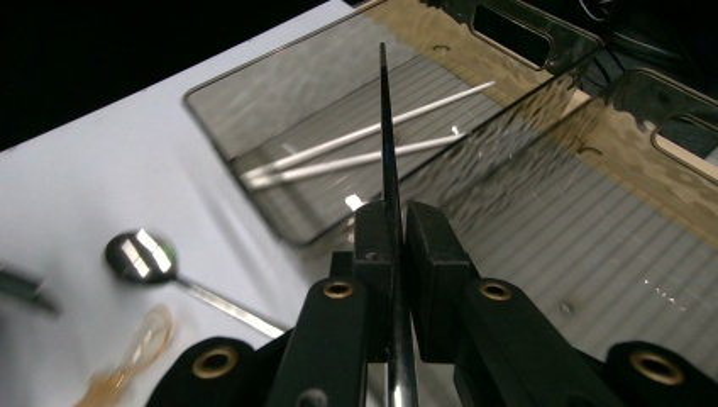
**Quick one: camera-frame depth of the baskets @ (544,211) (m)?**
Roughly 0.268 meters.

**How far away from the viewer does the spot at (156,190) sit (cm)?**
Looks like 30.7 centimeters.

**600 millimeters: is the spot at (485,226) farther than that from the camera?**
No.

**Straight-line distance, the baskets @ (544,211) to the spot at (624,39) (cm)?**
Just about 157.5 centimeters.

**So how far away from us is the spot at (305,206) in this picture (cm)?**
Around 28.6 centimeters.

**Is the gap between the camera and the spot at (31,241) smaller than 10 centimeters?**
No.

